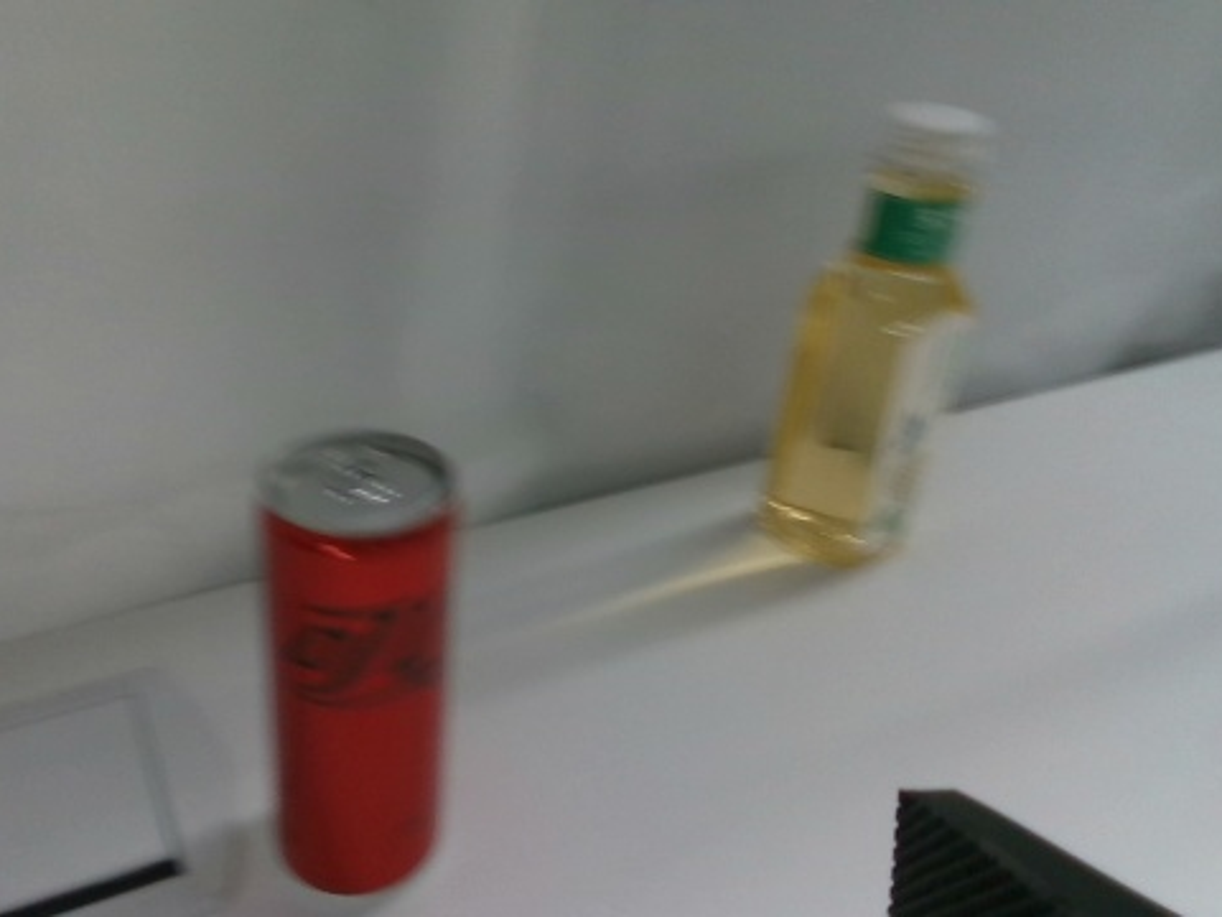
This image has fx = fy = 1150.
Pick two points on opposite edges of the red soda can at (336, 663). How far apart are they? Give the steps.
Actual size ≈ 5.0 cm
Endpoints: (272, 667), (445, 658)
Apparent size = sqrt((445 - 272)^2 + (667 - 658)^2) = 173 px
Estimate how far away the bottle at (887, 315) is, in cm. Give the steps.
Actual size ≈ 19.7 cm
Endpoints: (810, 557), (954, 108)
Apparent size = sqrt((954 - 810)^2 + (557 - 108)^2) = 472 px
Distance = focal length * actual size / apparent size = 1150 * 19.7 / 472 = 48.0 cm
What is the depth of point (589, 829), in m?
0.41
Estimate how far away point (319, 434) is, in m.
0.48
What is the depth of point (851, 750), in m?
0.44
